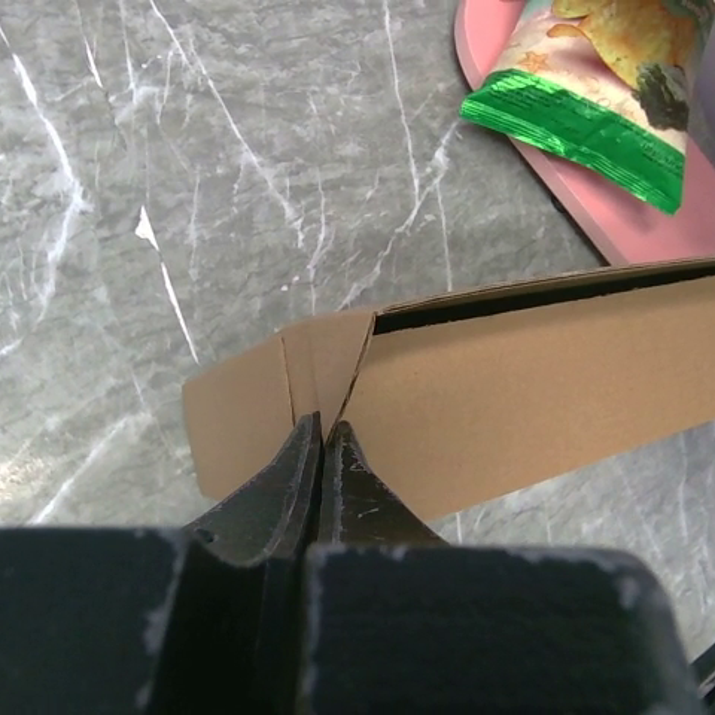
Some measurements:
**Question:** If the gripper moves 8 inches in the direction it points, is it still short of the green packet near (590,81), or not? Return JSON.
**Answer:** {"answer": true}

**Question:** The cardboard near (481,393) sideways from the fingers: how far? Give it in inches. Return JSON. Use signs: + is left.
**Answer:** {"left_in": -1.9}

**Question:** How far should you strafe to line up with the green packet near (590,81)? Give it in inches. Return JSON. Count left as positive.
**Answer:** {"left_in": -6.6}

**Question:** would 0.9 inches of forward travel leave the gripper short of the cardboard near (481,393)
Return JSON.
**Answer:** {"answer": true}

